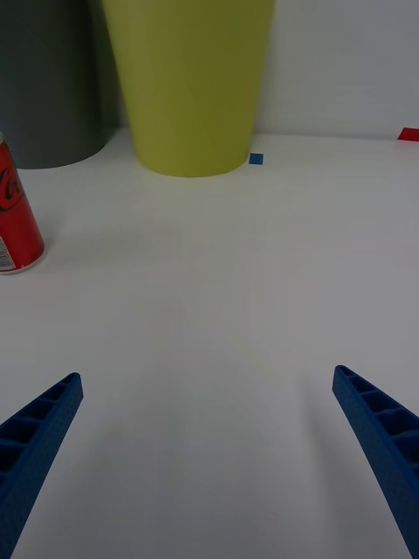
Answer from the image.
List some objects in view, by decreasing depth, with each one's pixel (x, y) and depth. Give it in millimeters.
- dark gray bin: [50, 103], 400 mm
- yellow bin: [189, 72], 342 mm

